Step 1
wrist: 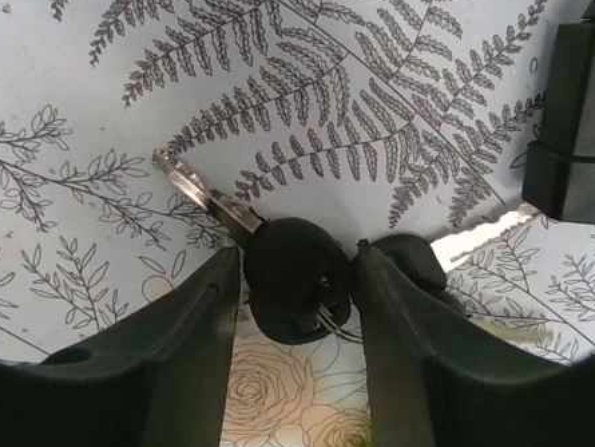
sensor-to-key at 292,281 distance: 14.6 cm
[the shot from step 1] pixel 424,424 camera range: 6.8 cm
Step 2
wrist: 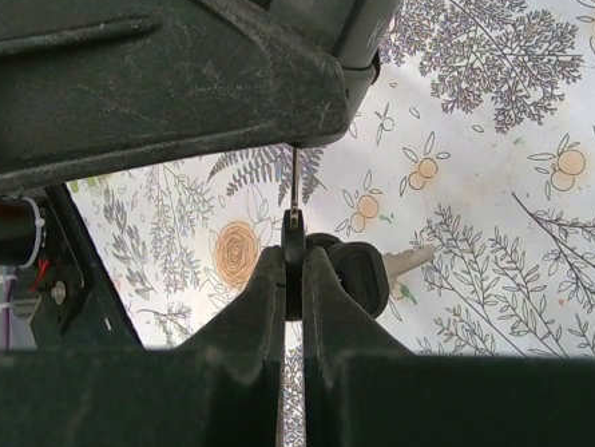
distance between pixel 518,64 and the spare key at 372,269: 11.1 cm
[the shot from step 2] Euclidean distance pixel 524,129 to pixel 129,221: 29.6 cm
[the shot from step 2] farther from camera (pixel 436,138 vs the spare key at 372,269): pixel 436,138
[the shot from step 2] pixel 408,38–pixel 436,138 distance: 5.3 cm
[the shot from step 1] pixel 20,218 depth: 14.4 cm
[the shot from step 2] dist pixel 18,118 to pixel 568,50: 19.6 cm
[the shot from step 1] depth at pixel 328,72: 13.4 cm
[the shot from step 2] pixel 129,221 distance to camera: 40.4 cm
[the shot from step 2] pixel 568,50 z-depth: 20.1 cm
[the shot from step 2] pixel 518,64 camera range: 21.3 cm
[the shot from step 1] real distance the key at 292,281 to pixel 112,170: 5.7 cm
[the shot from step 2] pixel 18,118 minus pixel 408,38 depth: -15.4 cm
